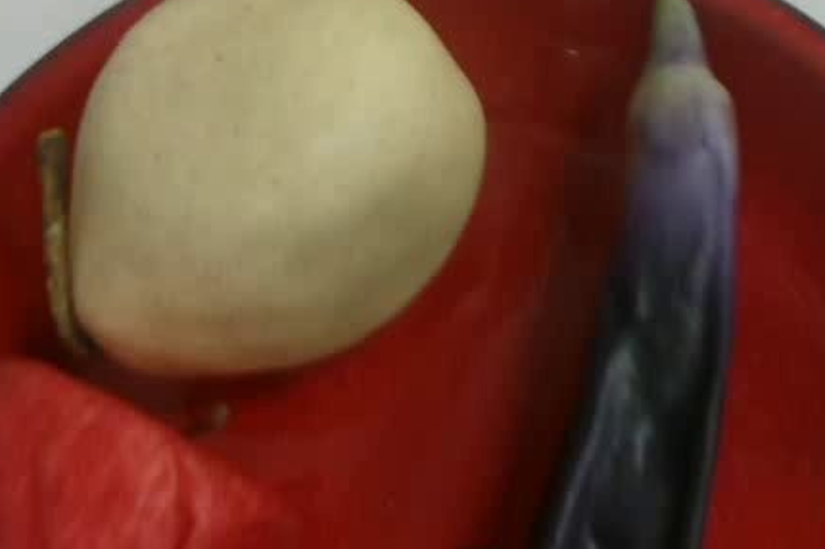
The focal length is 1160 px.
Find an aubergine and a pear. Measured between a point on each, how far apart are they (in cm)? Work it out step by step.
Aubergine: pixel (641, 407), depth ≈ 23.6 cm
Pear: pixel (265, 156), depth ≈ 21.0 cm
Difference in the image plane ≈ 8.4 cm
Depth difference = 23.6 - 21.0 = 2.6 cm
Total distance = √(difference in the image plane² + depth difference²) = √(8.4² + 2.6²) = 8.8 cm
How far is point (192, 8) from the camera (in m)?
0.219
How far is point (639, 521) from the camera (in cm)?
23.0
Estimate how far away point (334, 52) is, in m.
0.216
